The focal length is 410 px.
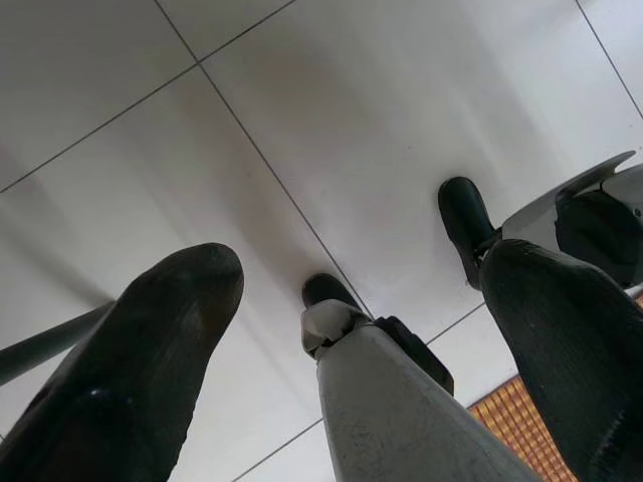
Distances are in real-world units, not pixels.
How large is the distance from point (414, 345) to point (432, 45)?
1.710 ft

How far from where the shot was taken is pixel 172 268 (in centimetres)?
7.9

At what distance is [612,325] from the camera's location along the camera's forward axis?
63 mm

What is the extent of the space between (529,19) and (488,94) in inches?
5.68

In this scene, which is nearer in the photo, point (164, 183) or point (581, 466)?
point (581, 466)

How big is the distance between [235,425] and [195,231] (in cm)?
30.4

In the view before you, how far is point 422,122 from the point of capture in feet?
2.091

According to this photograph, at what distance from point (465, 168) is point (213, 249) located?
2.031 ft

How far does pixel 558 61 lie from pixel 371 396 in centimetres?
70.6

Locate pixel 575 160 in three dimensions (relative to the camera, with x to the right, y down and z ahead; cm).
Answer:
(41.5, -13.3, 66.7)

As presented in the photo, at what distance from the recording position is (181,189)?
1.975ft

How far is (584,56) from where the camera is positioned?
0.665 m

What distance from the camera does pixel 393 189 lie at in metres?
0.636

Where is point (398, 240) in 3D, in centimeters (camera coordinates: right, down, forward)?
(11.5, 0.1, 63.9)

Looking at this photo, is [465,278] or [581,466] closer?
[581,466]

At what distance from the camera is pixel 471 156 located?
0.647 metres

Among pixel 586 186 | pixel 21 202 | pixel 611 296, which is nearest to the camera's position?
pixel 611 296

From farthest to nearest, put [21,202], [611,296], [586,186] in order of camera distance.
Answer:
[21,202] > [586,186] > [611,296]

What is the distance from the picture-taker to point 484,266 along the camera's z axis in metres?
0.102

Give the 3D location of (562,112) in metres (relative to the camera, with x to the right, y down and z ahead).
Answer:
(0.390, -0.209, 0.661)

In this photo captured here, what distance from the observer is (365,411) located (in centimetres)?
16.8

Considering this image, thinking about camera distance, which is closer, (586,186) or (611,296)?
(611,296)

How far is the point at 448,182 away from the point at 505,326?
58.1 centimetres
